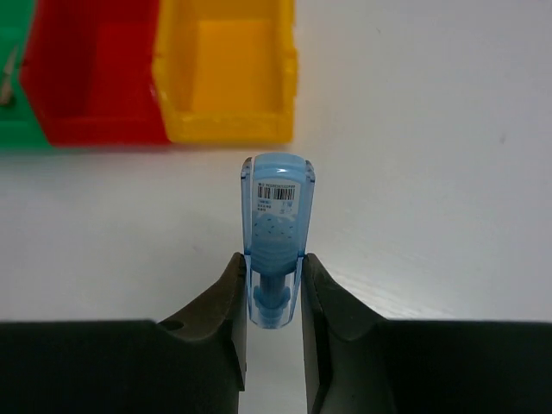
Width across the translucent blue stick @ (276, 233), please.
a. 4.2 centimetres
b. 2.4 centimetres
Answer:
b
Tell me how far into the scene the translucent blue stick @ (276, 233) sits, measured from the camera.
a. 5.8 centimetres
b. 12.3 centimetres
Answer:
b
